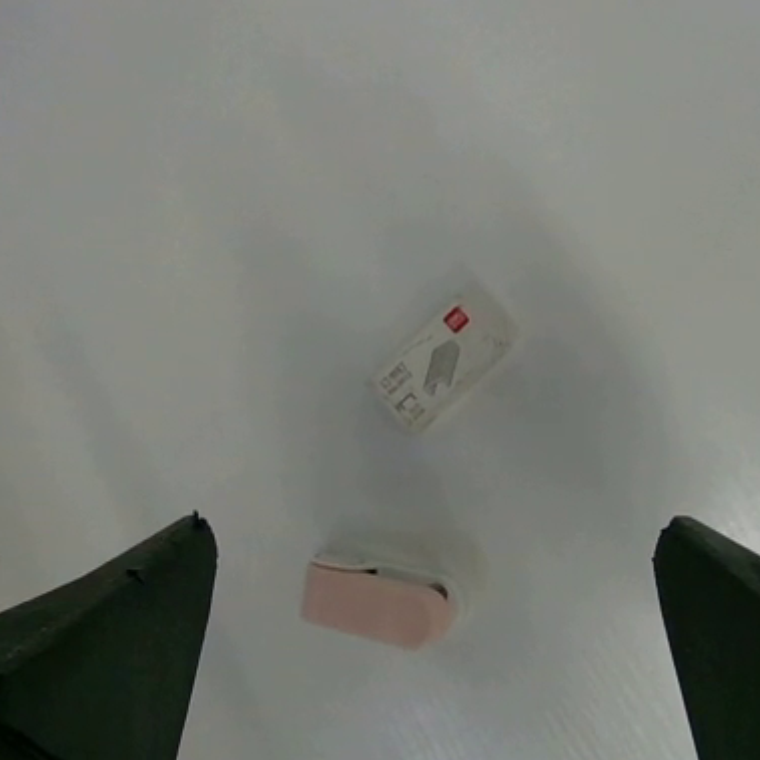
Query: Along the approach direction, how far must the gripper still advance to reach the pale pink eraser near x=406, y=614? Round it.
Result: 6 cm along the approach axis.
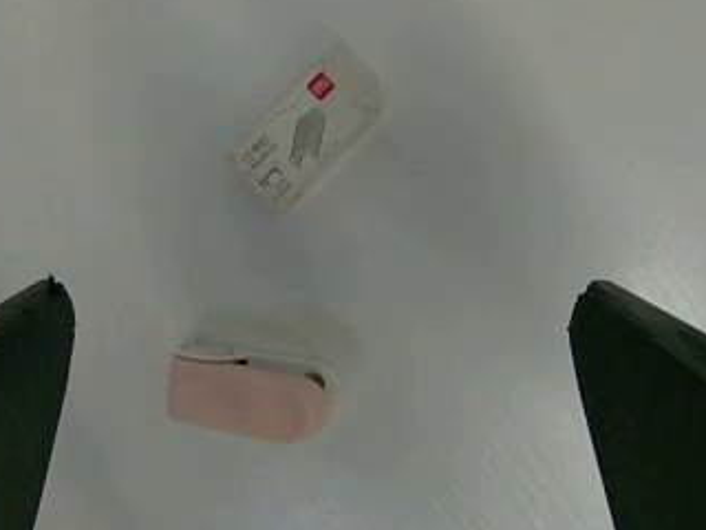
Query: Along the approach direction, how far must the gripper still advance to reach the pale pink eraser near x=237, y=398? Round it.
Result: 6 cm along the approach axis.
